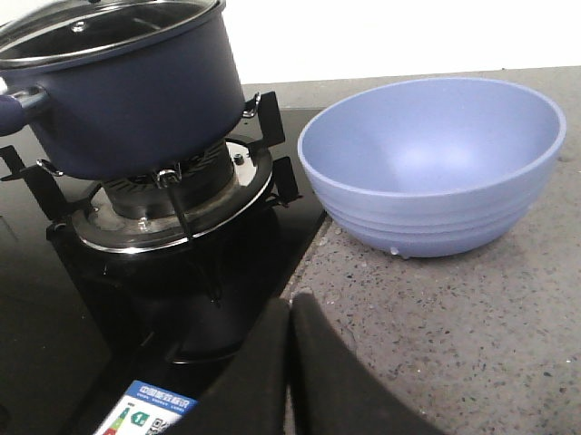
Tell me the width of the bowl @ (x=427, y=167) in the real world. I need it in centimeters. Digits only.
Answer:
12.2
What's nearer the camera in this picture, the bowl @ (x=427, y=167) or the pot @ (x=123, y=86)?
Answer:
pot
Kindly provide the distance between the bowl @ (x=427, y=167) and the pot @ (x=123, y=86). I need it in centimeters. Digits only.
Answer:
21.4
